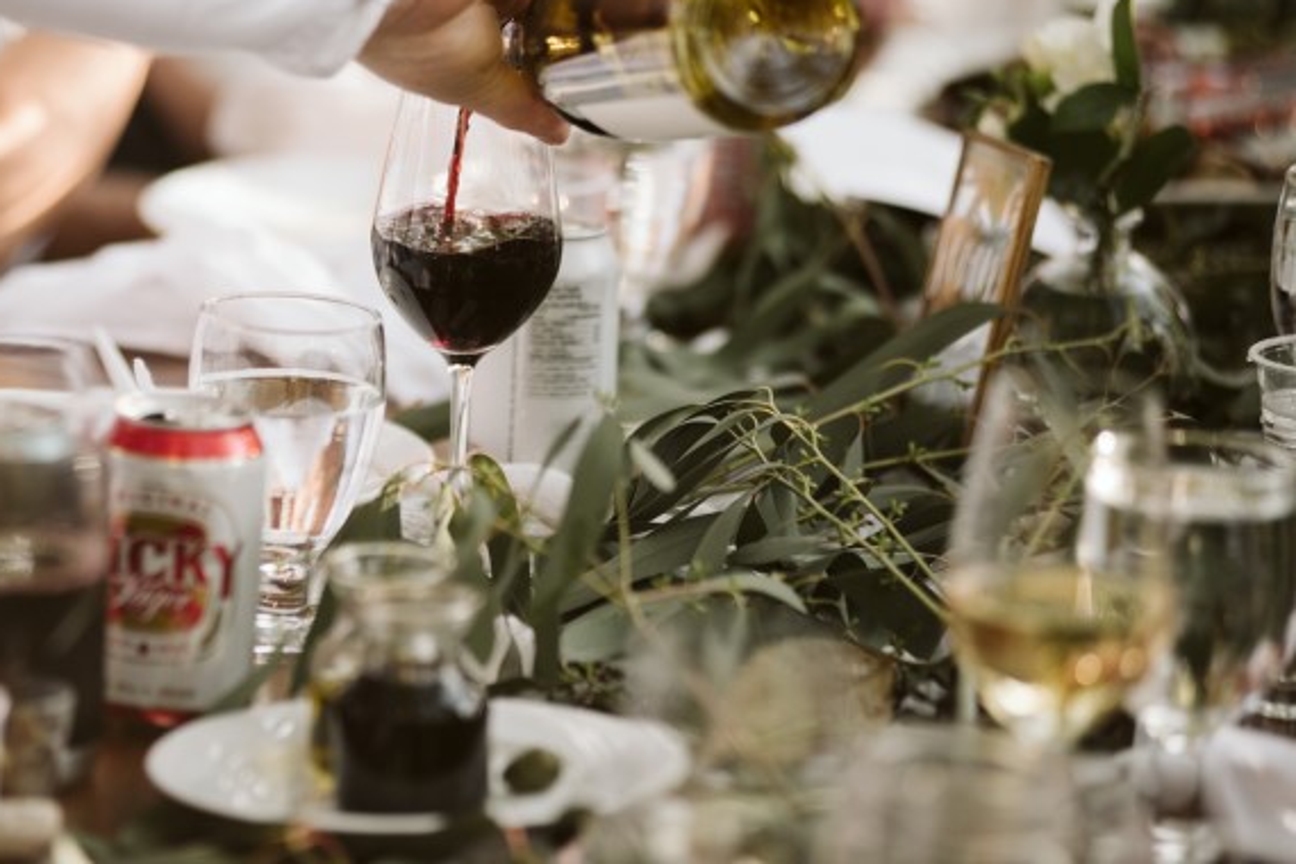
how long is the white plate at (514, 726) actually, not in the image
Report lengths in cm. Reply in plain English.

19 centimeters end to end.

What length does the wine glass bowl at (1049, 569) have? Report lengths in cm. Reply in plain English.

13 centimeters end to end.

I want to know how far the white plate at (514, 726) is from the wine glass bowl at (1049, 569). Report lengths in cm. Reply in plain English.

The distance is about 21 centimeters.

need width of the wine glass bowl at (1049, 569)
Report lengths in cm. Reply in plain English.

About 8 centimeters across.

The white wine glass at (462, 237): how wide? Report lengths in cm. Reply in plain English.

Roughly 8 centimeters.

Identify the one closer to the camera: the wine glass at (3, 551) or the wine bottle. Reply in plain English.

The wine glass is closest.

